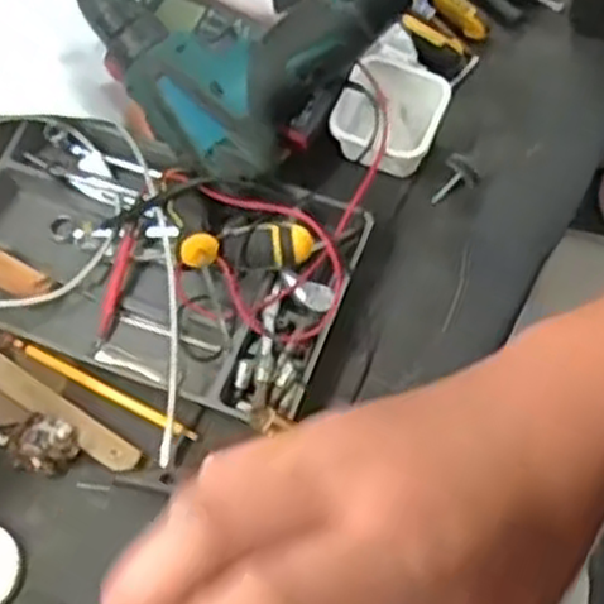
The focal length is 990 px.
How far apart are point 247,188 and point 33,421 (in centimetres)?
21.6

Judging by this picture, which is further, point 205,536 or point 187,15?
point 187,15

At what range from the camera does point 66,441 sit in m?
0.648

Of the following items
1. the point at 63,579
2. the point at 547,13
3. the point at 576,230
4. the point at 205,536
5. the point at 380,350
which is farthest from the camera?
the point at 576,230

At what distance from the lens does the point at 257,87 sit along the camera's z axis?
2.197ft

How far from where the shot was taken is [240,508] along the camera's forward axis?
277 millimetres

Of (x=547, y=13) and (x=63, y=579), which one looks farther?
(x=547, y=13)

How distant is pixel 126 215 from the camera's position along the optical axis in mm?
710

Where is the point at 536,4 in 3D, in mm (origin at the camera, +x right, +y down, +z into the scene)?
(185, -235, 779)

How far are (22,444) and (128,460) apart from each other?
70 mm

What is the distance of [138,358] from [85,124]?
0.181m

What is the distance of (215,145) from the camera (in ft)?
2.223

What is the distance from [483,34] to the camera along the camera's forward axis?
773 millimetres

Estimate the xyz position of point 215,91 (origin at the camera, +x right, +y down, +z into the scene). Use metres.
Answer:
(-0.059, -0.144, 0.677)

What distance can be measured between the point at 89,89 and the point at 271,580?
544 millimetres

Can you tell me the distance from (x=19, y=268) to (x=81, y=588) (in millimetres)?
227

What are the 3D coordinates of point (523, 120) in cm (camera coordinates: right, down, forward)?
(17.7, -14.5, 78.6)

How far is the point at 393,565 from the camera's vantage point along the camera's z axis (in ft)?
0.882

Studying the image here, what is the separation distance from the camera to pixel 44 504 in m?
0.646

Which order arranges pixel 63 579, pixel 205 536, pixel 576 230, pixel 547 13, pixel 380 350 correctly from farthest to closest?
pixel 576 230, pixel 547 13, pixel 380 350, pixel 63 579, pixel 205 536

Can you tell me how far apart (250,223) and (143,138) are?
11.0 centimetres

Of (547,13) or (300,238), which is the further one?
(547,13)

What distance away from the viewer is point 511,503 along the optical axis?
302 mm
